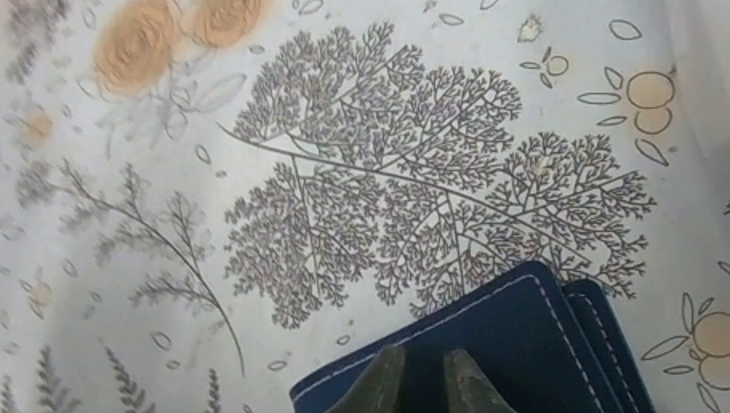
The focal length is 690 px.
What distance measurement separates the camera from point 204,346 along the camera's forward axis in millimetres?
202

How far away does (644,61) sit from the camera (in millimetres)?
164

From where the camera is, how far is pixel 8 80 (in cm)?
28.9

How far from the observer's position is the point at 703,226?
0.14 metres

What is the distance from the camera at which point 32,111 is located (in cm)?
27.5

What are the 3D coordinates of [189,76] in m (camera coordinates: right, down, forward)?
(-0.057, -0.042, 0.239)

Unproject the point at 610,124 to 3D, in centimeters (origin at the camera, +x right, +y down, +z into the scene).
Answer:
(5.9, -2.0, 16.3)

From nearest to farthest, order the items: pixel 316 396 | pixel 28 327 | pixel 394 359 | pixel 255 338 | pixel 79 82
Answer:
pixel 394 359, pixel 316 396, pixel 255 338, pixel 28 327, pixel 79 82

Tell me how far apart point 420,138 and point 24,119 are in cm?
16.8

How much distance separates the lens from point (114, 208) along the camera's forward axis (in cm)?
23.7

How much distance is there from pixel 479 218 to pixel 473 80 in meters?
0.04

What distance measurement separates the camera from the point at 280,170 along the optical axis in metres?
0.21

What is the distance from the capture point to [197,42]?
0.24 metres

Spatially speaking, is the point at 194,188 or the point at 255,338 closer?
the point at 255,338

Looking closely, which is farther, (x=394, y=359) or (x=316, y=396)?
(x=316, y=396)

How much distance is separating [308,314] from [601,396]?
0.08 metres

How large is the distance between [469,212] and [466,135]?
0.070ft
